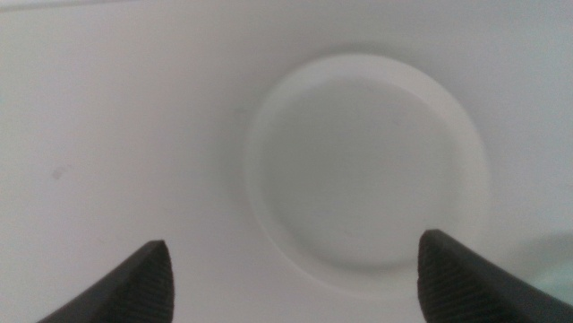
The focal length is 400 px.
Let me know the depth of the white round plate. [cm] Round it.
The camera is 33cm from the white round plate.
